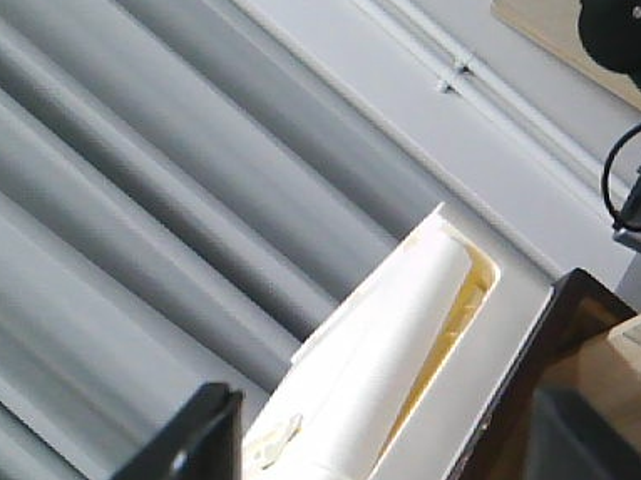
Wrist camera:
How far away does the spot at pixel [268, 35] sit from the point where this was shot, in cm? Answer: 105.5
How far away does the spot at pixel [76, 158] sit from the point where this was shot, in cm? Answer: 88.8
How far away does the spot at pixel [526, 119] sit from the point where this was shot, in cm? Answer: 109.9
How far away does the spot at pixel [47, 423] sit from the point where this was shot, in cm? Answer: 78.2
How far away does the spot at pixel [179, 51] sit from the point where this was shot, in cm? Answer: 101.1
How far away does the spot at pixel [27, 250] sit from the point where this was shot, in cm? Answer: 83.1
